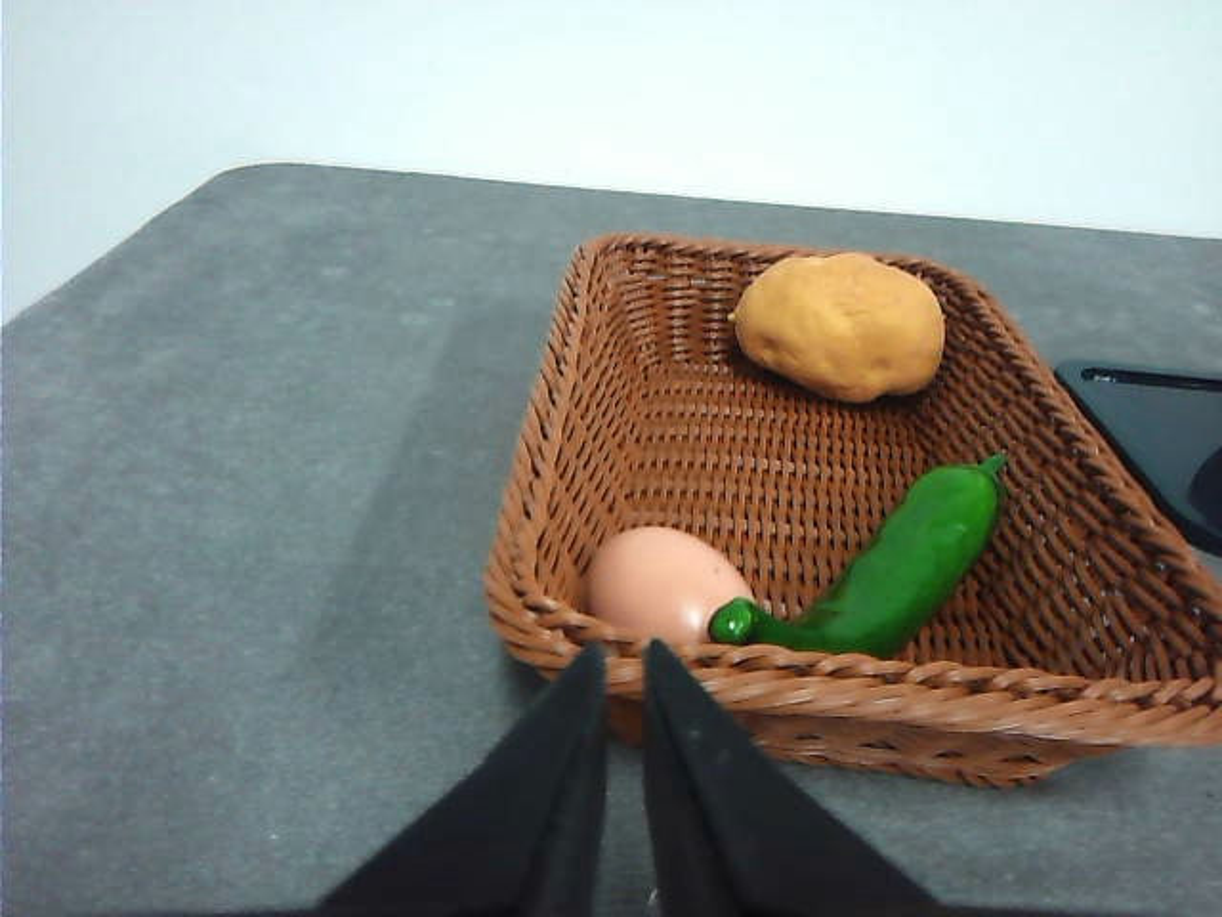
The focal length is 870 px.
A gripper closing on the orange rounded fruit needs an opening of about 9.1 cm.
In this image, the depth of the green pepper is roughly 27.1 cm.
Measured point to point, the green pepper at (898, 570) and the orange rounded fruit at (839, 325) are 13.8 cm apart.
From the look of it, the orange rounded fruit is 37.4 cm from the camera.
